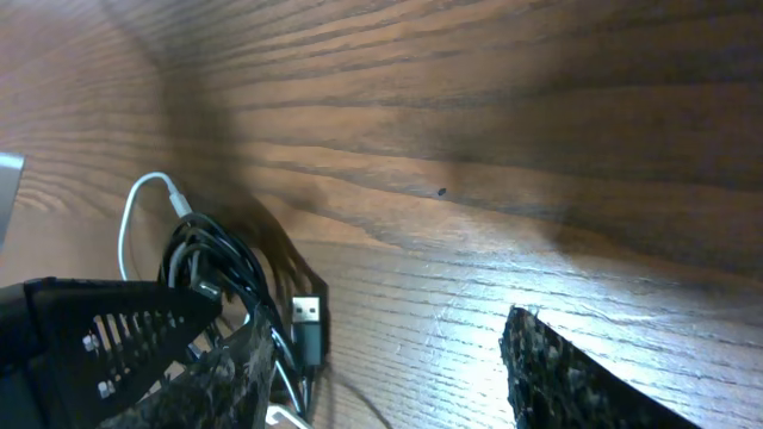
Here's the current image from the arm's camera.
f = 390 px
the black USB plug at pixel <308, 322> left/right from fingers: left 3.2 centimeters
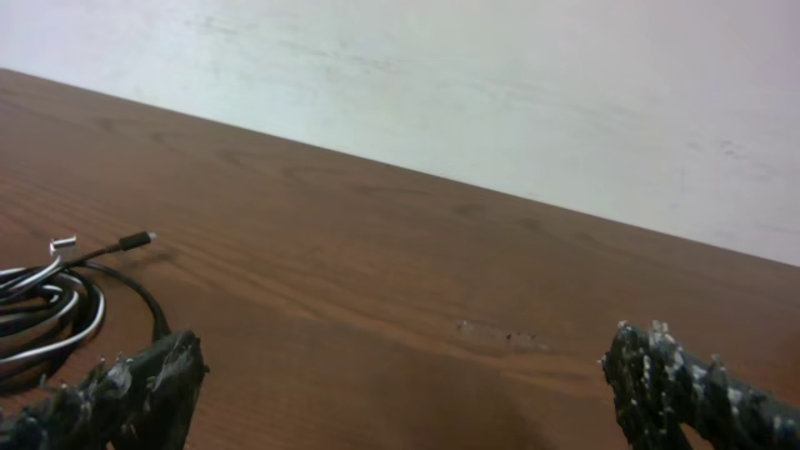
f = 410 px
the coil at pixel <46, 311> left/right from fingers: left 23.5 centimeters
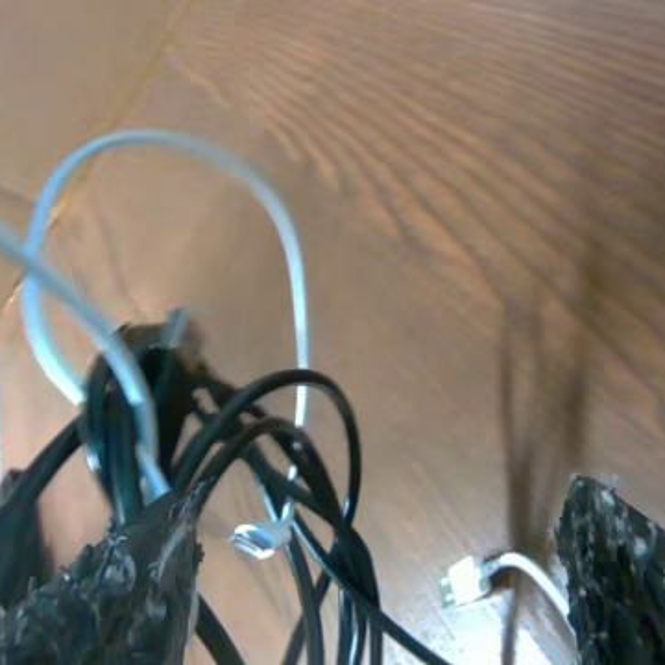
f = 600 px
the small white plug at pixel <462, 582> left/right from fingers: right 3.9 centimeters
